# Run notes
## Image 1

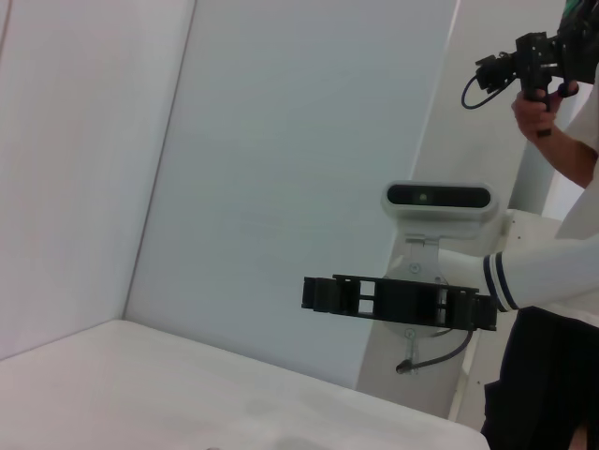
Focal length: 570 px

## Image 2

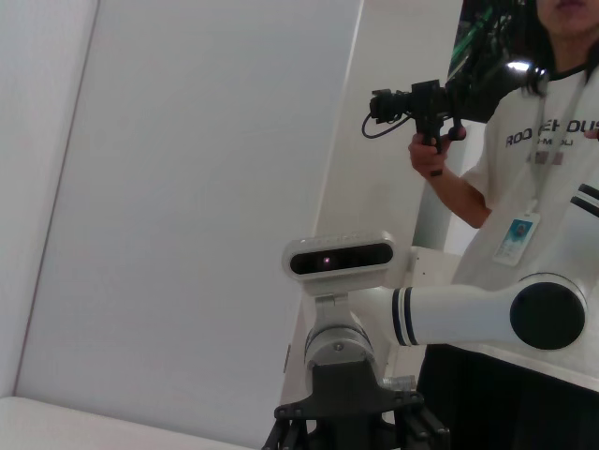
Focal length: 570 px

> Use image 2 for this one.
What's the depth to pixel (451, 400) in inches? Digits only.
44.3
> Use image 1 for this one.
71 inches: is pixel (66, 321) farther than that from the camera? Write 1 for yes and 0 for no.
0
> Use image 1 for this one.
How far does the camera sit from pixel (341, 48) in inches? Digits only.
34.0
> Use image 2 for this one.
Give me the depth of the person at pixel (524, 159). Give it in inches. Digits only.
41.5
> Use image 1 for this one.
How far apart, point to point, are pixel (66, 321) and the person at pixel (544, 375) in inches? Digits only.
33.9
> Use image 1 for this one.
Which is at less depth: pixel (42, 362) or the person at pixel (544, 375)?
pixel (42, 362)
